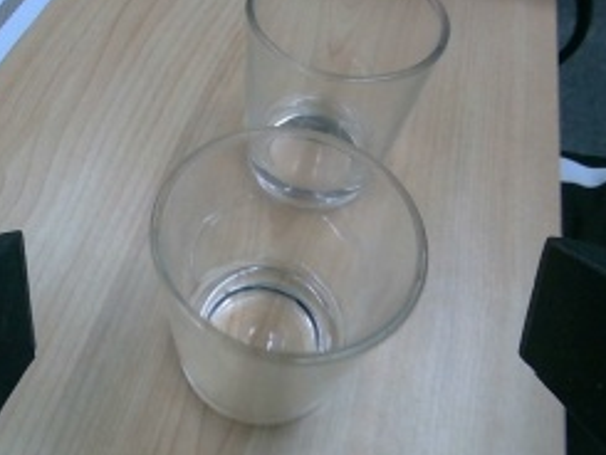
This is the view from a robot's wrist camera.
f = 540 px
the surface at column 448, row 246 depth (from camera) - 25cm
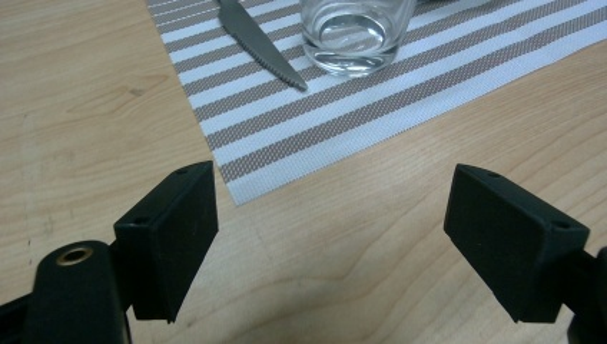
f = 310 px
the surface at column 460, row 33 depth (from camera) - 21cm
